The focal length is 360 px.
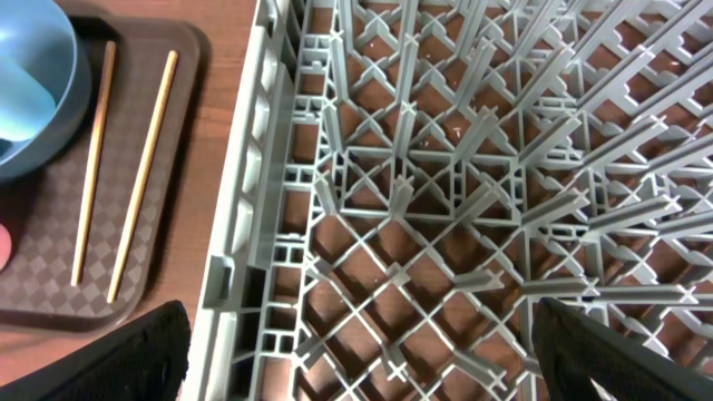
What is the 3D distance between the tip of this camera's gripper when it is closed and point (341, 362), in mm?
207

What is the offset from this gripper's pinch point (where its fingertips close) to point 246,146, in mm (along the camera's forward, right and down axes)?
(136, -68, -68)

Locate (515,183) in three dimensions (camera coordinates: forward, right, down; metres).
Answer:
(0.301, 0.135, -0.013)

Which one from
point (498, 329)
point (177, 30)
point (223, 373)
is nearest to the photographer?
point (223, 373)

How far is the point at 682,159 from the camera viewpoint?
0.886 ft

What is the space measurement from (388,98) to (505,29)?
0.133m

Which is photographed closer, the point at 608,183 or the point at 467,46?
the point at 608,183

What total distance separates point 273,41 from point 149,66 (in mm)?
164

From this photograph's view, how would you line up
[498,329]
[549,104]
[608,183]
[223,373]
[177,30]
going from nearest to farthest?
[223,373], [498,329], [608,183], [549,104], [177,30]

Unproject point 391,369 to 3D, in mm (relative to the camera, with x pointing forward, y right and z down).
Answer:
(262, 28, 124)

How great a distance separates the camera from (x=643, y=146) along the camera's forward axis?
0.314m

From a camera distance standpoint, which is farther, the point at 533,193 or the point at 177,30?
the point at 177,30

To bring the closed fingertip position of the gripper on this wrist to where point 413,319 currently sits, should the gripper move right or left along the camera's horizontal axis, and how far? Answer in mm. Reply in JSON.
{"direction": "right", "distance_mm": 48}

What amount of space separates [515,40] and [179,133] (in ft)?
1.061

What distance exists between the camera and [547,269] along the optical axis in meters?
0.284

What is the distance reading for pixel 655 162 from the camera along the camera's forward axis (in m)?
0.292

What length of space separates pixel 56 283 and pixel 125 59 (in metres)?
0.221

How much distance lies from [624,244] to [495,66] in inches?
7.41

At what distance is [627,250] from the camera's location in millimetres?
275

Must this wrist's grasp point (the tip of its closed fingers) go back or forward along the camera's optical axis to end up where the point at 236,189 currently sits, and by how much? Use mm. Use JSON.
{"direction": "forward", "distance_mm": 127}

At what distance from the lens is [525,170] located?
301 millimetres

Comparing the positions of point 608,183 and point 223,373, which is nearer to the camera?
point 223,373

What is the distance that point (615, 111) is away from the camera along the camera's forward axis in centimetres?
32.5

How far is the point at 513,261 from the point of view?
0.288 m

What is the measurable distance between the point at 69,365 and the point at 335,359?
0.235 m

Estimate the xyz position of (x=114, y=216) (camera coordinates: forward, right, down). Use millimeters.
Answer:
(317, -211, 16)

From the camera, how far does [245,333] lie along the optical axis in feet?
0.874
